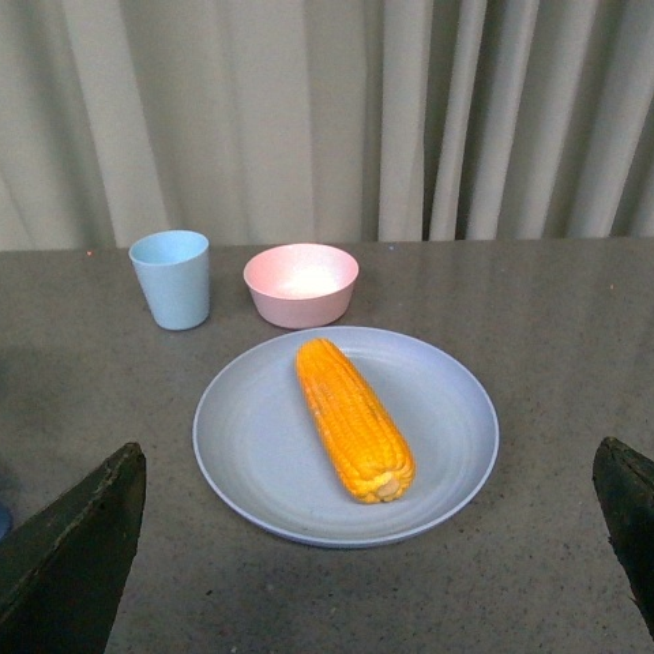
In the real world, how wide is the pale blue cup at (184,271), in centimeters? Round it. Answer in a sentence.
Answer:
The real width of the pale blue cup at (184,271) is roughly 7 cm.
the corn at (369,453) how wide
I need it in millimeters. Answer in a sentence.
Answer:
The real-world width of the corn at (369,453) is close to 48 mm.
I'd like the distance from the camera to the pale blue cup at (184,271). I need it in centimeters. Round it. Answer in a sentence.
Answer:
Relative to the camera, the pale blue cup at (184,271) sits at a depth of 51 cm.
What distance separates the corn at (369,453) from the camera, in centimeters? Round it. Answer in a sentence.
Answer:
From the viewpoint of this photo, the corn at (369,453) is 35 cm away.
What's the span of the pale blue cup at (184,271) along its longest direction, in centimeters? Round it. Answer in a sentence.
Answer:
At its longest, the pale blue cup at (184,271) measures roughly 10 cm.
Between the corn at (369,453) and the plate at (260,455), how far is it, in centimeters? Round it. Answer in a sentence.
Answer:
The corn at (369,453) lies at a distance from the plate at (260,455) of about 9 cm.
